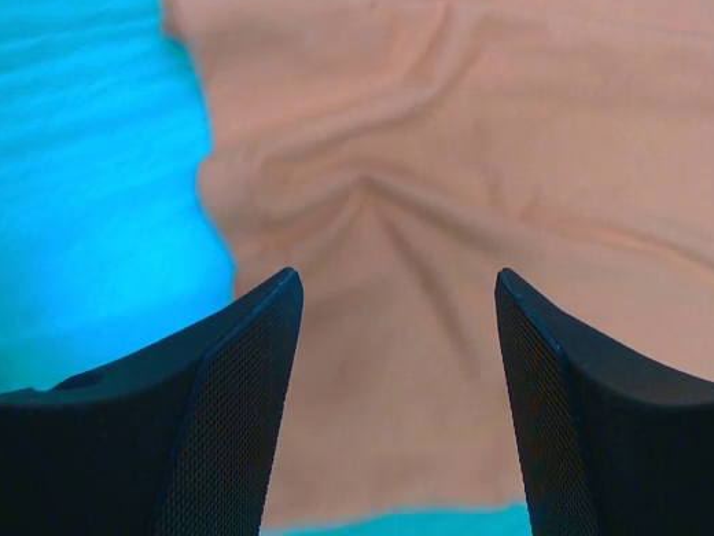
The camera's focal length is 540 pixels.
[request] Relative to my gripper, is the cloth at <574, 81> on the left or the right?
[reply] Right
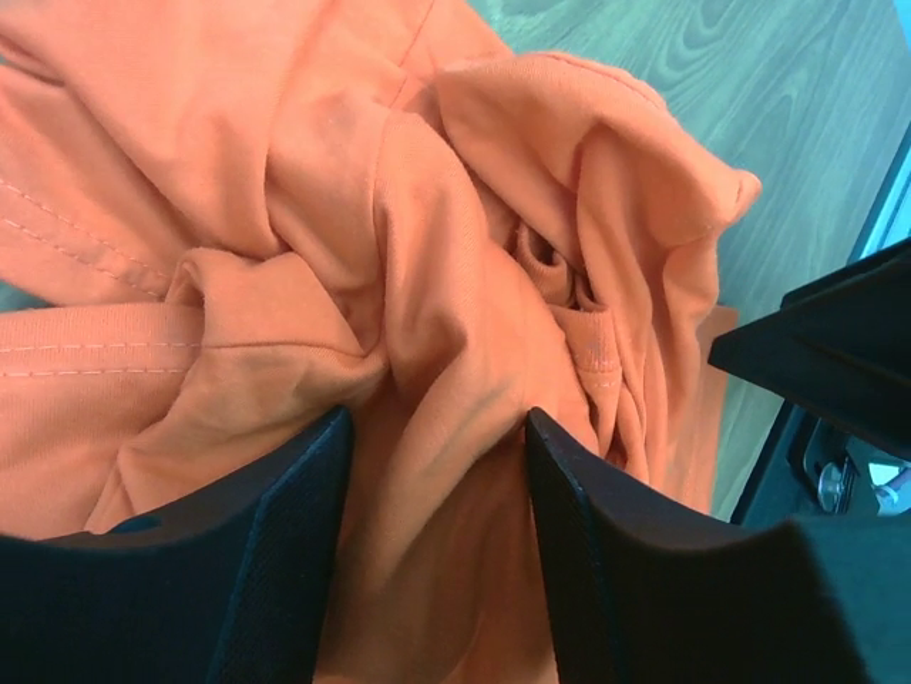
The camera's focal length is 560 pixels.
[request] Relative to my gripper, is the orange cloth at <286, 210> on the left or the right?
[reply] Left
